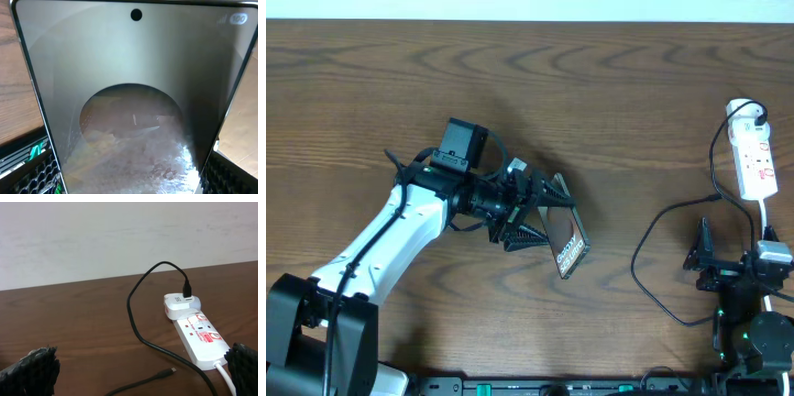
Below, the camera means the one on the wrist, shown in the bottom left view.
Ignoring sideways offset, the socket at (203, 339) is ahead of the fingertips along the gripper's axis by 17 centimeters.
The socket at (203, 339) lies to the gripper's right.
